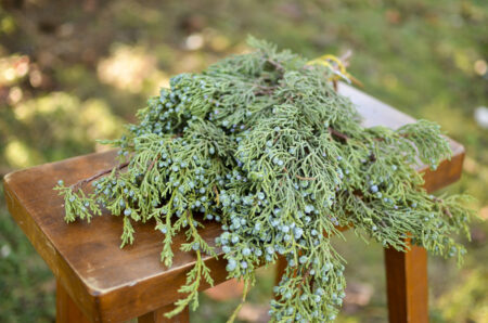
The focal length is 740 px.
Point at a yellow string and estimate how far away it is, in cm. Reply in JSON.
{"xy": [336, 69], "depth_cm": 93.3}
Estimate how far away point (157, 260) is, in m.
0.73
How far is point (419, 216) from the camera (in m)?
0.77
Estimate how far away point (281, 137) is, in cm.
75.0
